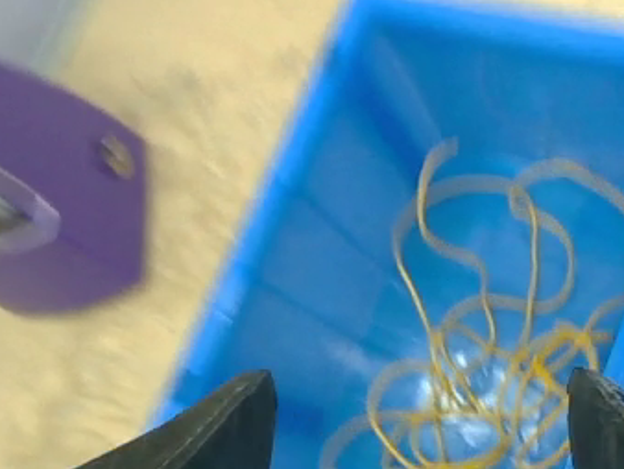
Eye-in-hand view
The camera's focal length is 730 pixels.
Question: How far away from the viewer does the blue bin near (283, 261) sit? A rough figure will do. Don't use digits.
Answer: Two hundred eighty-eight millimetres.

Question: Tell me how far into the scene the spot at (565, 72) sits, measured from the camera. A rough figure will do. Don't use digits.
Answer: Two hundred sixty-four millimetres.

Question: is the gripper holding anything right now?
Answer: no, it looks empty

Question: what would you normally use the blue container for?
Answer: holding or storing things

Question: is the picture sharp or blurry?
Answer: pretty blurry overall

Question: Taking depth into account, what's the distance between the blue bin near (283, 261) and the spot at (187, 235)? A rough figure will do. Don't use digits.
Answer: One hundred fifty-seven millimetres.

